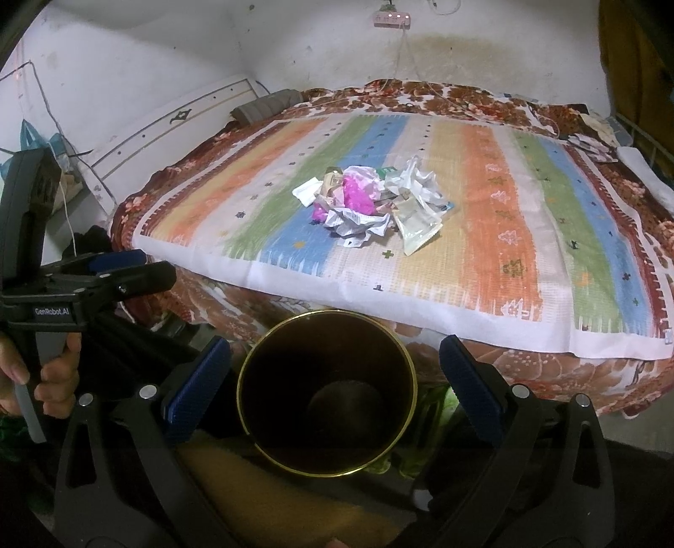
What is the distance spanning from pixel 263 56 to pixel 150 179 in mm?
1064

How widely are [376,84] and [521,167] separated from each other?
96.9 cm

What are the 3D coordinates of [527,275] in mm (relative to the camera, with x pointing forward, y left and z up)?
(297, -277, -12)

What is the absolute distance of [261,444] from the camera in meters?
0.267

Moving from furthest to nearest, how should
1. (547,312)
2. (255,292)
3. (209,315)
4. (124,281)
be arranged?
(209,315), (255,292), (547,312), (124,281)

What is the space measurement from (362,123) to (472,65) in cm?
71.4

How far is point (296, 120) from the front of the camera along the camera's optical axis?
1.037 metres

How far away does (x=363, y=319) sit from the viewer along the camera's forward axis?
367 millimetres

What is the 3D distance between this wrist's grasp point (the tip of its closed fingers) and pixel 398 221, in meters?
0.259

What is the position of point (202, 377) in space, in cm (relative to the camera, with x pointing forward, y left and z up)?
(8.2, 5.0, -4.2)

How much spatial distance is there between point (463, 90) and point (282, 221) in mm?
1120

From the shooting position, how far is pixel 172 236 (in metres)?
0.537

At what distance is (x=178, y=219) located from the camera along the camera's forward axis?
578 mm

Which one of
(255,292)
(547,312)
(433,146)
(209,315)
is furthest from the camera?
(209,315)

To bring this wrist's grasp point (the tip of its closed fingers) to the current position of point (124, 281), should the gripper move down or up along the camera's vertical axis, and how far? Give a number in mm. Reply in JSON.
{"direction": "up", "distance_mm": 28}

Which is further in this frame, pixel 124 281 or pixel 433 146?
pixel 433 146

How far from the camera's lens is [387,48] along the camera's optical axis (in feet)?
3.091

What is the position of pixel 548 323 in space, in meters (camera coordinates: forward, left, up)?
(0.253, -0.286, -0.076)

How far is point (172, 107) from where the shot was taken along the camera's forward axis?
37.05 inches

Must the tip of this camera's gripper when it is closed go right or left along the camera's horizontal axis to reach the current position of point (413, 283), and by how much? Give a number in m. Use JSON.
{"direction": "right", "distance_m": 0.104}

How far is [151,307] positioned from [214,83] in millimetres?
1259

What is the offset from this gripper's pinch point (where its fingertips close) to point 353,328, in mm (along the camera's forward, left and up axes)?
(269, -28, -60)

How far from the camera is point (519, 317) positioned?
0.272 m

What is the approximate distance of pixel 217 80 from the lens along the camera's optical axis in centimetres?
111.9

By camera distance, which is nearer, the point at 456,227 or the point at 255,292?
the point at 456,227

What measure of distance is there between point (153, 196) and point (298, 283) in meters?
0.707

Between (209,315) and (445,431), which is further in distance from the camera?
(209,315)
